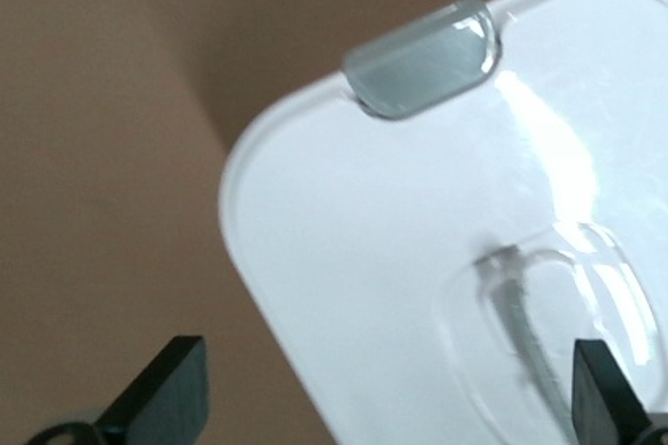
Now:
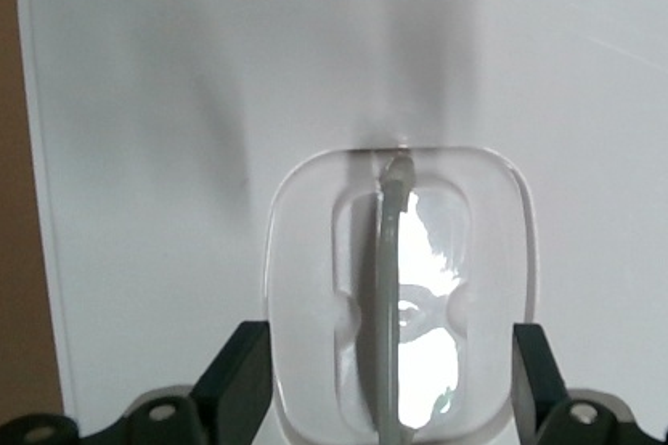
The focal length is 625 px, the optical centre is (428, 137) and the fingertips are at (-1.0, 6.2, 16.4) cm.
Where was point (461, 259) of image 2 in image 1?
[583, 299]
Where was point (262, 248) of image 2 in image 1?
[442, 345]
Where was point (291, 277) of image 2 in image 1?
[472, 355]
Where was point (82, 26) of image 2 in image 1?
[277, 262]
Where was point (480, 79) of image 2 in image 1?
[542, 178]
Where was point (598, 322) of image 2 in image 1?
out of view
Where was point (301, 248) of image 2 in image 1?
[470, 334]
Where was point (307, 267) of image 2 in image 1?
[479, 345]
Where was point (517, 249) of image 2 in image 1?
[622, 277]
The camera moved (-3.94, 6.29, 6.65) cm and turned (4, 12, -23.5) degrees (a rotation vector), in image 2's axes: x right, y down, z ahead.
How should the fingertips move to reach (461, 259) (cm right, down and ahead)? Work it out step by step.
Same point in image 1: (583, 299)
Lens distortion: small
Without the rotation = (583, 299) rotated by (-4, -12, 23.5) degrees = (369, 365)
Shift in y = 365 - 259 = 106 px
Pixels from centre = 365 - 137 = 228 px
Depth = (focal length × move down - pixels from centre × move ahead) / shift = (625 × 6.29 - 228 × 6.65) / 106 = (3931.25 - 1516.2) / 106 = 2415.05 / 106 = 22.8 cm
Right of the camera = (x - centre x) × depth / focal length = (461 - 428) × 22.8 / 625 = 1.2 cm
Down from the camera = (y - centre y) × depth / focal length = (259 - 137) × 22.8 / 625 = 4.5 cm
Offset = (right, down, depth) - fingertips = (1.2, 4.5, 22.8) - (-1.0, 6.2, 16.4) = (2.2, -1.7, 6.4) cm
Would the fingertips close on that exact spot? no
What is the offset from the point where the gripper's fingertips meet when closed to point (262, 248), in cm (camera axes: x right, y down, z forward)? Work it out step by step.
Same point in image 1: (442, 345)
Lens distortion: small
Without the rotation = (442, 345) rotated by (-4, -12, 23.5) degrees = (213, 361)
Shift in y = 361 - 248 = 113 px
Pixels from centre = 361 - 137 = 224 px
Depth = (focal length × move down - pixels from centre × move ahead) / shift = (625 × 6.29 - 224 × 6.65) / 113 = (3931.25 - 1489.6) / 113 = 2441.65 / 113 = 21.6 cm
Right of the camera = (x - centre x) × depth / focal length = (262 - 428) × 21.6 / 625 = -5.7 cm
Down from the camera = (y - centre y) × depth / focal length = (248 - 137) × 21.6 / 625 = 3.8 cm
Offset = (right, down, depth) - fingertips = (-5.7, 3.8, 21.6) - (-1.0, 6.2, 16.4) = (-4.7, -2.4, 5.2) cm
Would the fingertips close on that exact spot? no
